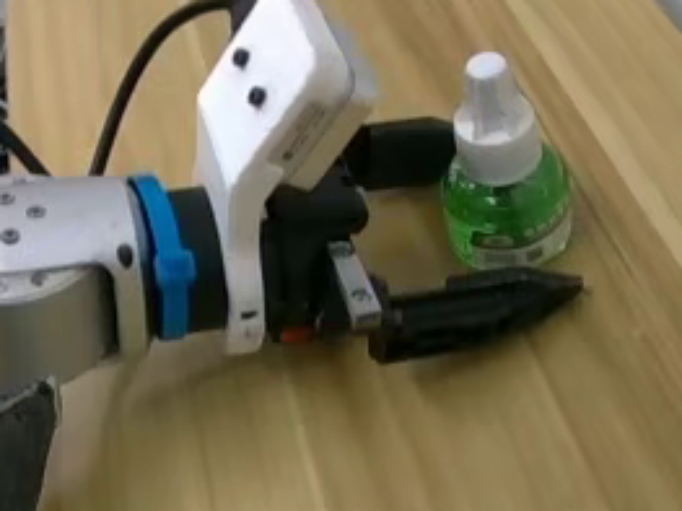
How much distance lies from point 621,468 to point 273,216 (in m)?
0.135

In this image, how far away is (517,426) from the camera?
0.334 metres

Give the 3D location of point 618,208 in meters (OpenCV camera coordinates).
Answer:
(0.104, -0.017, 0.383)

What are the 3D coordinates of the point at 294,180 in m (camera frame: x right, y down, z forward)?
(-0.015, -0.023, 0.316)

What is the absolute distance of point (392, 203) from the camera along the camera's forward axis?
0.411m

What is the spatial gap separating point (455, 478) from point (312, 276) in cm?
8.1

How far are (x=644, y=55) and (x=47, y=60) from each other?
30.9 centimetres

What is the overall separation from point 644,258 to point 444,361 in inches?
3.21

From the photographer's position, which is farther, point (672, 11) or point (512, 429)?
point (672, 11)

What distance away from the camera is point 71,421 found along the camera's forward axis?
378 millimetres

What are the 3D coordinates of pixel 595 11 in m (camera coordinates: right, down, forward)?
(0.114, -0.110, 0.462)

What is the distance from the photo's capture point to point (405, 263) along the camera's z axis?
390mm

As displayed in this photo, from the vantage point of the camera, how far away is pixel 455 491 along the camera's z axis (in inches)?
12.73

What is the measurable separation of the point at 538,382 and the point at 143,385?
0.479 ft

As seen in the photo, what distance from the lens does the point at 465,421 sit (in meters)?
0.340

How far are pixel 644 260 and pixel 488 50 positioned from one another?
143 millimetres

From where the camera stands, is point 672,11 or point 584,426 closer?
point 584,426

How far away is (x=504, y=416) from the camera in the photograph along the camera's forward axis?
338 mm

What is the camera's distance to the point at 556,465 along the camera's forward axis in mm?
321

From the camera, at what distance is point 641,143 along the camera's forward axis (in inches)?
15.79
